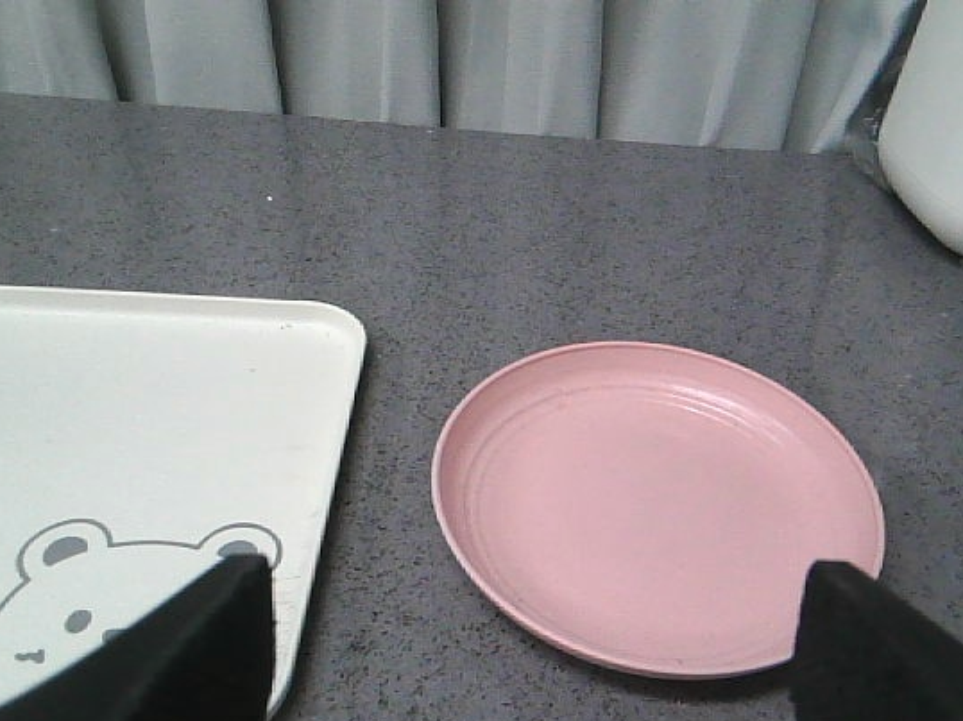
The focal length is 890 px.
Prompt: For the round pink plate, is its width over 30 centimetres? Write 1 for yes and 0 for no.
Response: 0

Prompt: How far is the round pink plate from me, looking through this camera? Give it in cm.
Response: About 41.1 centimetres.

